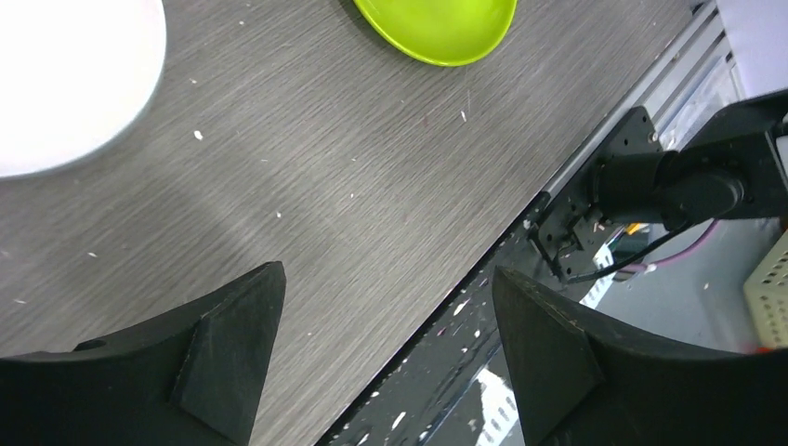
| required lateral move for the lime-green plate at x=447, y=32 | Right |
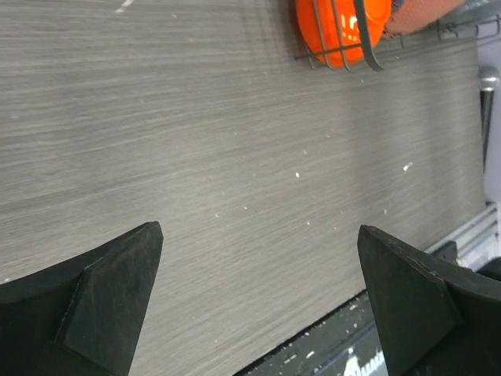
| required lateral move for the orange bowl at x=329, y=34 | Right |
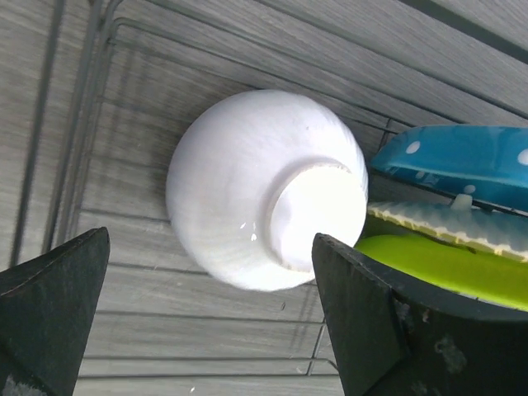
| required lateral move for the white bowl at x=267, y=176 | Right |
